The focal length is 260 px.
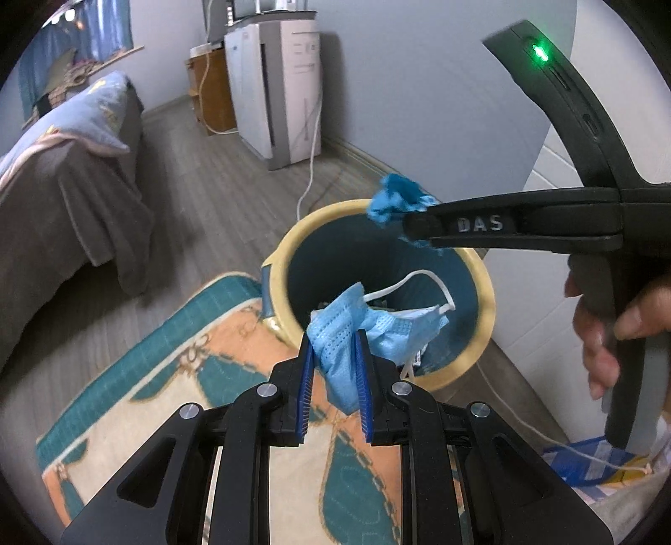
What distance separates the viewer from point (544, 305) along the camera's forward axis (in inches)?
13.48

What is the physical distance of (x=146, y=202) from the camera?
81.1cm

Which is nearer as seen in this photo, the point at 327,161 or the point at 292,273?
the point at 292,273

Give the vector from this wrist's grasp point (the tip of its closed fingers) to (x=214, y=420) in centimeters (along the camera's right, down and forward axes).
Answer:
(-3.8, 1.0, -6.5)

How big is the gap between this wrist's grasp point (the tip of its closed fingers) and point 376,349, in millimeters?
21

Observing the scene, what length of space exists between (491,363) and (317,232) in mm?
459

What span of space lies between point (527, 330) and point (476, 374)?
14.1 centimetres

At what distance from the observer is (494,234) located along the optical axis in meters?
0.079

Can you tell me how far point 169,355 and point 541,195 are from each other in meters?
0.323

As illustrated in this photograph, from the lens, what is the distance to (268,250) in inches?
25.60

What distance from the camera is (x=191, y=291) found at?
57.1 centimetres

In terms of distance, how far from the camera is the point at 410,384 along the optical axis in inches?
3.06

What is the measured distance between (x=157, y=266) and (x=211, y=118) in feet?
3.277

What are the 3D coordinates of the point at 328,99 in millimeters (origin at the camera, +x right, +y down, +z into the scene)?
(-26, -674, 814)

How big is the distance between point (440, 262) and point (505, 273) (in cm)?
17.1

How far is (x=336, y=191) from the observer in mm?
806

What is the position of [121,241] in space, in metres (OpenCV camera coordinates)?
(-0.541, -0.089, 0.481)

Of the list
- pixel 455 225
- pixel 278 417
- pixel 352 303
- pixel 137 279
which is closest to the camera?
pixel 278 417

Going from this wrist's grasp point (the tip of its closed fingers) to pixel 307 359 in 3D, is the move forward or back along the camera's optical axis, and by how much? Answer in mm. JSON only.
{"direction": "back", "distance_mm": 35}

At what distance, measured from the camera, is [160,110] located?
1.903 meters

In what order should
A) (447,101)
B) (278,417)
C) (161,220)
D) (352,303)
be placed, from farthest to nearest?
1. (161,220)
2. (447,101)
3. (352,303)
4. (278,417)

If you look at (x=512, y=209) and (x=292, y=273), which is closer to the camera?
(x=512, y=209)

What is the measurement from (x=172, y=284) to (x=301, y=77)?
0.758m

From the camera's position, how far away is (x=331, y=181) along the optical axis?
2.759 feet

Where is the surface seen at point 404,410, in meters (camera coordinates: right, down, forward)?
(0.021, 0.040, 0.068)

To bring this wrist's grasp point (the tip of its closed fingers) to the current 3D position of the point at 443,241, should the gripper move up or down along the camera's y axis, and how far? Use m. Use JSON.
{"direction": "up", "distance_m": 0.049}

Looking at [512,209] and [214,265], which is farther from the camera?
[214,265]
